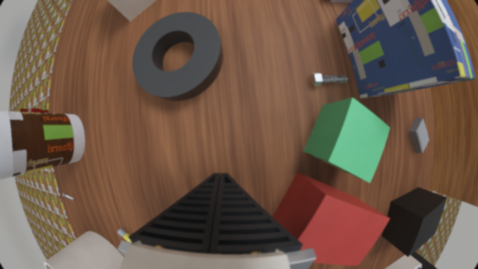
<question>What's the sideways correction so the jaws line up with the block seen at (418, 135)? Answer in centimetres. Leave out the unit. Count right as positive.</question>
<answer>20.3</answer>
<question>how much sideways and how much vertical for the gripper to target the block seen at (404, 215)
Answer in centimetres. Leave out the unit. Use signs: + is right and up.</question>
<answer>(18.1, -3.9)</answer>
<question>Is the box seen at (391, 52) positioned to the left or right of the gripper in this frame?</question>
<answer>right</answer>
<question>Along the approach direction, how far must the gripper still advance to reach the bolt seen at (319, 78)? Answer in centimetres. Leave out the unit.</question>
<answer>2.0</answer>
